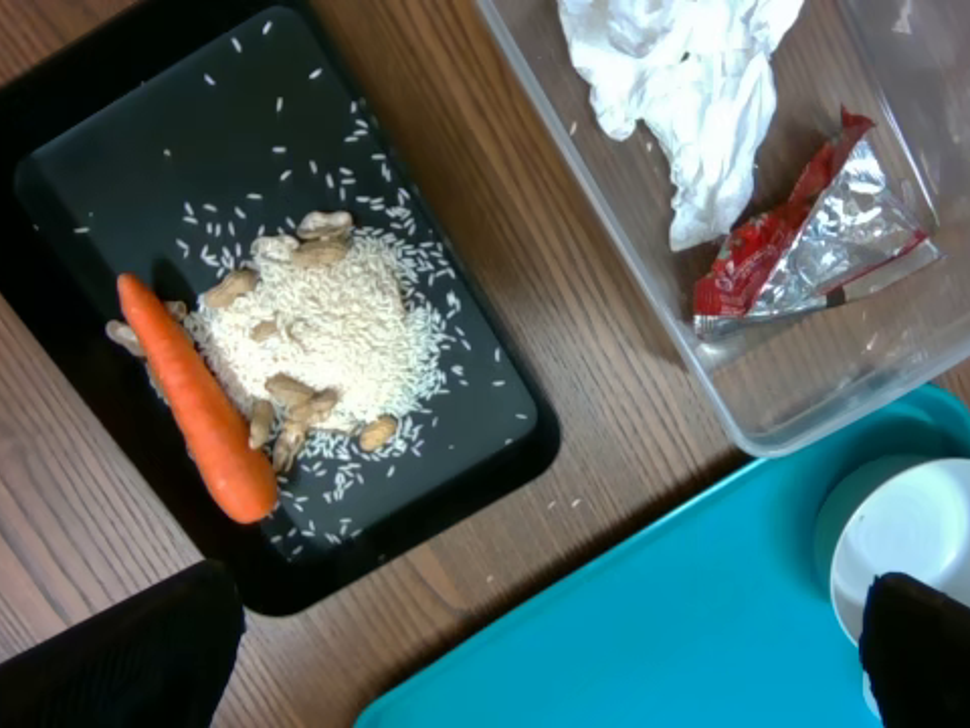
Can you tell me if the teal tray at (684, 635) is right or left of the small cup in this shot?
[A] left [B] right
A
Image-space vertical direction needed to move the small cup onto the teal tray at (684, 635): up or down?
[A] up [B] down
B
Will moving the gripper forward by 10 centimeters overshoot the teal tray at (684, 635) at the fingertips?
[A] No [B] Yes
A
